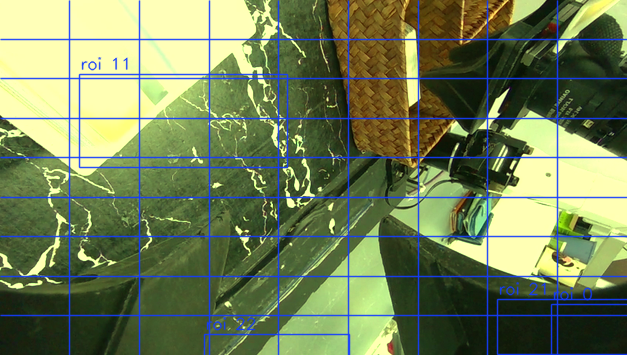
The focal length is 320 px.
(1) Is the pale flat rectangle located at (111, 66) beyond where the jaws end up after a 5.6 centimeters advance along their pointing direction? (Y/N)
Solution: Y.
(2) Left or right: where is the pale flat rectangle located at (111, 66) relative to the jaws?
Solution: Left.
